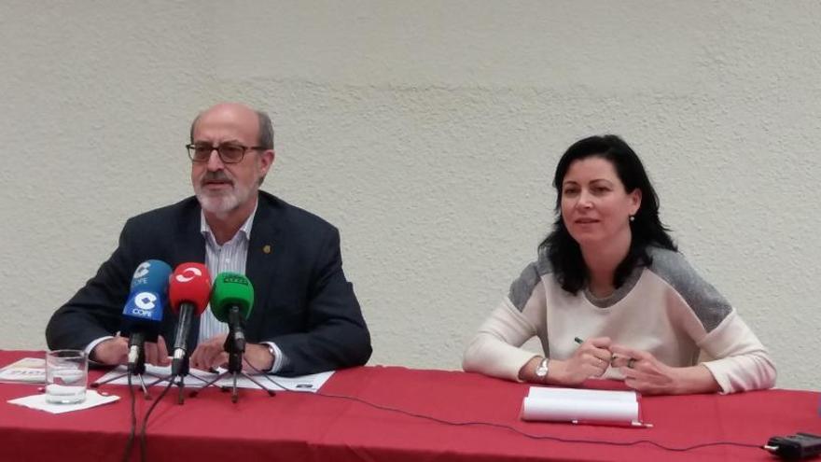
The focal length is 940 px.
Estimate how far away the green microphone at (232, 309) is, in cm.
211.3
